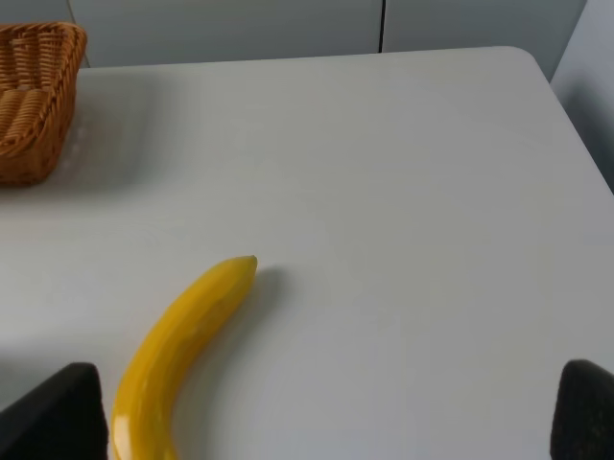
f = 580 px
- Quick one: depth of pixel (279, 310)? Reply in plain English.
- About 43.4 centimetres from the camera.
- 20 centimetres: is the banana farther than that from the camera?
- Yes
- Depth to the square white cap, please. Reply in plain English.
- I don't see a square white cap.
